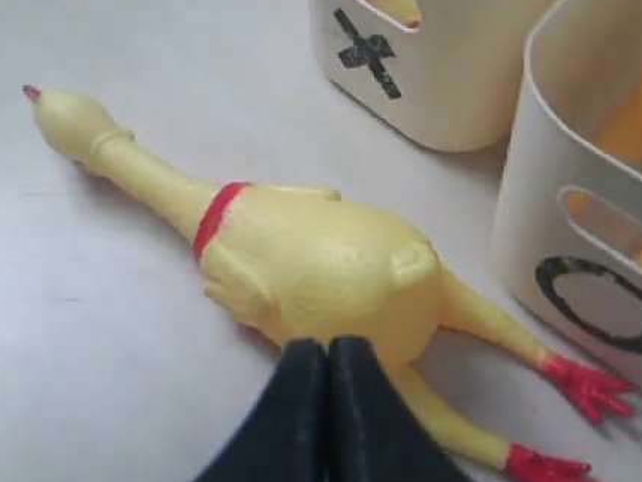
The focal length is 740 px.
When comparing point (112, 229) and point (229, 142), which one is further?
point (229, 142)

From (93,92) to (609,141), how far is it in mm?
336

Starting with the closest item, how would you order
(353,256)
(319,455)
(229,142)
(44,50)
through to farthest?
1. (319,455)
2. (353,256)
3. (229,142)
4. (44,50)

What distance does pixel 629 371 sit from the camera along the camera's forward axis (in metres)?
0.374

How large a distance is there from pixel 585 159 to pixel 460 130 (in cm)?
15.9

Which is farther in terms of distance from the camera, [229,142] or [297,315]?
[229,142]

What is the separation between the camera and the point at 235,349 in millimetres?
397

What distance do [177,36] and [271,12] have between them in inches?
2.91

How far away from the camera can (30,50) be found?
0.532 m

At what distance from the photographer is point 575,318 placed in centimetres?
37.3

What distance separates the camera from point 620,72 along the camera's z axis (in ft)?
1.477

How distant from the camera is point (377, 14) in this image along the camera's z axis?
16.11 inches

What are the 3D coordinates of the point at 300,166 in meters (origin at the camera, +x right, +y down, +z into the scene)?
(-0.013, -0.047, 0.470)

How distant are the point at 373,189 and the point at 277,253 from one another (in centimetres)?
12.3

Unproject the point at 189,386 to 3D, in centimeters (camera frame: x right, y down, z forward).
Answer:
(-6.8, 7.5, 38.6)

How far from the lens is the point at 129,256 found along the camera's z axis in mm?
430

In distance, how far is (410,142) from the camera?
48.1 centimetres

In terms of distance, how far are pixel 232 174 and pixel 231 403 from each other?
0.496 ft

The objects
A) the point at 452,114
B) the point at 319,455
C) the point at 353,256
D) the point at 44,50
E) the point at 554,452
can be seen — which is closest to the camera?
the point at 319,455

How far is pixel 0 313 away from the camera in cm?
40.9

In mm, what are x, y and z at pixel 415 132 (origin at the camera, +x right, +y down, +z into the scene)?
(60, -69, 465)

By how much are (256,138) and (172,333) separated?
0.147 meters

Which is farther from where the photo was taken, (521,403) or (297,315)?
(521,403)
